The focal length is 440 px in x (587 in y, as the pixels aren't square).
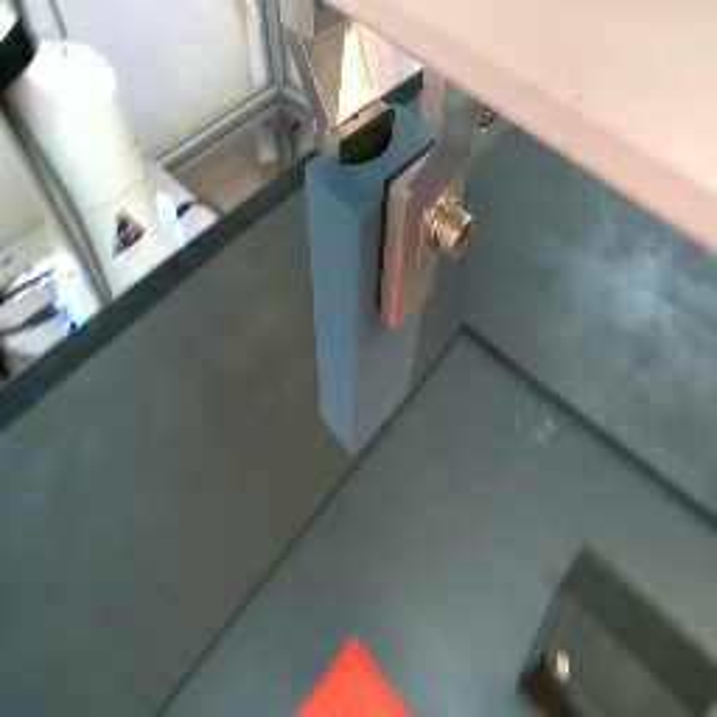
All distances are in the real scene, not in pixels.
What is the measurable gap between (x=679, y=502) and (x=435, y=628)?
272mm

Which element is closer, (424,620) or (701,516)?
(424,620)

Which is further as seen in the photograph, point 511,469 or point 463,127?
point 511,469

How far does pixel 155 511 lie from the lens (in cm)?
35.7

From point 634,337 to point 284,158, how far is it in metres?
0.79

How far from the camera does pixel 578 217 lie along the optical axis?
48.9 centimetres

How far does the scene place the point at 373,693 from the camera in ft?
1.06

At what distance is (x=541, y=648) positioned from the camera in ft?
1.23

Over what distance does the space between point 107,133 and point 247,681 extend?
0.40 m

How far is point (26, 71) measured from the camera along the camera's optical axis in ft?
1.19

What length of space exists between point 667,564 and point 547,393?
16.6 cm

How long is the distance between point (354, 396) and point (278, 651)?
0.29 meters

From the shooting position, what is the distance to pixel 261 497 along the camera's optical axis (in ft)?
1.33

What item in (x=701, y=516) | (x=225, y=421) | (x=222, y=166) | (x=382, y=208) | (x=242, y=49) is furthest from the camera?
(x=222, y=166)

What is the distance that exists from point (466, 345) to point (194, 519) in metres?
0.35

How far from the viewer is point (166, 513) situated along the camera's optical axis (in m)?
0.36

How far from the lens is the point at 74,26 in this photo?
64.7cm

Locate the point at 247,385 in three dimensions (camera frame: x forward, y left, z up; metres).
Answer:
(0.401, 0.093, -0.016)

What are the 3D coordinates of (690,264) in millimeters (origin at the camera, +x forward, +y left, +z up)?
(438, -343, 73)

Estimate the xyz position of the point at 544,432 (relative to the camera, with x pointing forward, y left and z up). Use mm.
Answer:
(484, -216, -59)

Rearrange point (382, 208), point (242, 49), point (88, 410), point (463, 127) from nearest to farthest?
point (463, 127), point (382, 208), point (88, 410), point (242, 49)

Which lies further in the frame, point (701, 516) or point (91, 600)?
point (701, 516)

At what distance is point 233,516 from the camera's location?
393 millimetres
